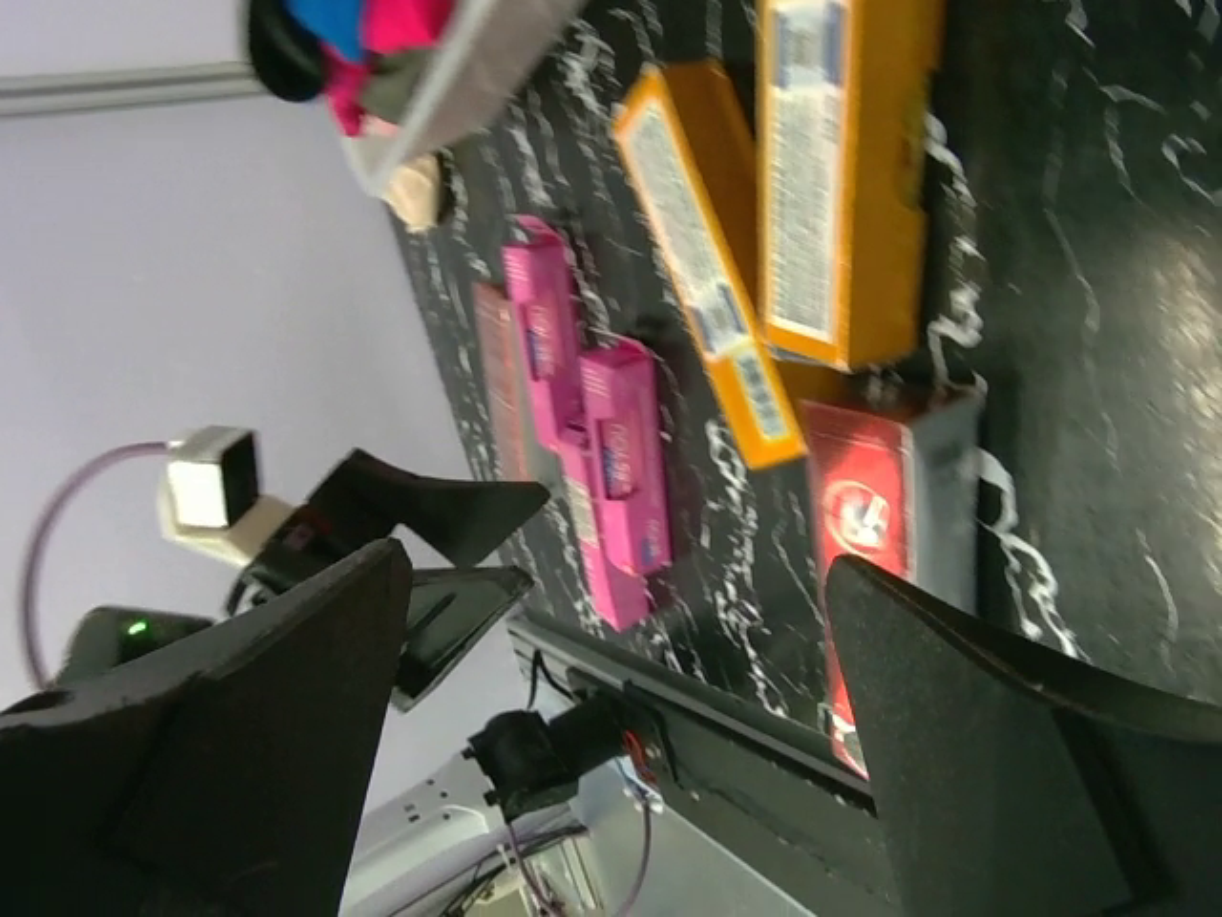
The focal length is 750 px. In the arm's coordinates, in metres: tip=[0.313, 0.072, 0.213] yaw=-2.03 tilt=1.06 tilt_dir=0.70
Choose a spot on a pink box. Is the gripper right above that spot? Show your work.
Pink box: pixel (617, 373)
Spot straight below the gripper: (1134, 364)
Offset right in the picture ~ -0.277 m
Offset up in the picture ~ -0.092 m
Picture right, in the arm's axes = (cos(yaw), sin(yaw)) = (cos(-2.03), sin(-2.03)) = (-0.443, -0.896)
Picture up, in the arm's axes = (-sin(yaw), cos(yaw)) = (0.896, -0.443)
Move = offset right * picture right + offset up * picture up = -0.277 * (-0.443, -0.896) + (-0.092) * (0.896, -0.443) = (0.040, 0.289) m
Goal = tip + move = (0.313, 0.072) + (0.040, 0.289) = (0.353, 0.361) m
Distance to move = sqrt(0.040**2 + 0.289**2) = 0.292 m
Lined up (within 0.02 m)? 0.292 >= 0.02, so no
